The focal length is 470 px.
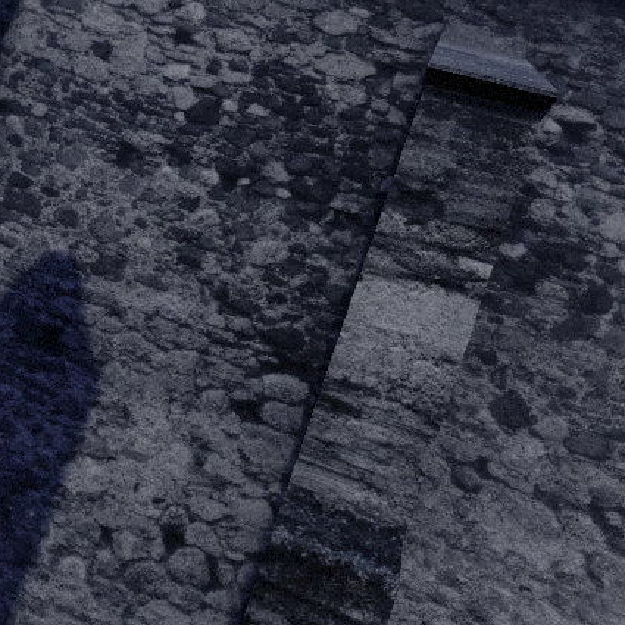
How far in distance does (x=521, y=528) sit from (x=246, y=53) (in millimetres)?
4196

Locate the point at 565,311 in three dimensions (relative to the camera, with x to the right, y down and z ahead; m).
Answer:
(1.81, 0.00, 3.51)

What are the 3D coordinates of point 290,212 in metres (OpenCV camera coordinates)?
(-0.18, -0.78, 3.71)

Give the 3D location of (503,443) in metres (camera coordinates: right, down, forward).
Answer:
(1.33, 0.92, 3.35)

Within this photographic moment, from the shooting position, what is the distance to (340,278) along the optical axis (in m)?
3.60

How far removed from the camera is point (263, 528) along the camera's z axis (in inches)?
129

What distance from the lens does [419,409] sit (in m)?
2.35

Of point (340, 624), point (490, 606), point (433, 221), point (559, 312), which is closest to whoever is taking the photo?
point (340, 624)

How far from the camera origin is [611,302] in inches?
138

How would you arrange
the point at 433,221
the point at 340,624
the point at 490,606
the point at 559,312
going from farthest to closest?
the point at 559,312 → the point at 490,606 → the point at 433,221 → the point at 340,624

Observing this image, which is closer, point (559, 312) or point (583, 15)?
point (559, 312)

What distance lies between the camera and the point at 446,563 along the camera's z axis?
10.5ft

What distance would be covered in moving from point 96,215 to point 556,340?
3647 mm

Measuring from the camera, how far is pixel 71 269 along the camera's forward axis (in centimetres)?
368

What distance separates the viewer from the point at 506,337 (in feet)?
11.4

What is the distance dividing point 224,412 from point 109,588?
4.90ft

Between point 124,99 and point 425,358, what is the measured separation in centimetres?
333

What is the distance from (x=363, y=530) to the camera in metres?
2.25

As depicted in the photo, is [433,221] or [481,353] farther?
[481,353]

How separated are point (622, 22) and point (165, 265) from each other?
4046 millimetres

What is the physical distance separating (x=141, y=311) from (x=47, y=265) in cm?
89

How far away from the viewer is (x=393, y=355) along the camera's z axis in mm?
2405

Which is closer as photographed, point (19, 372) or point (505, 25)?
point (19, 372)
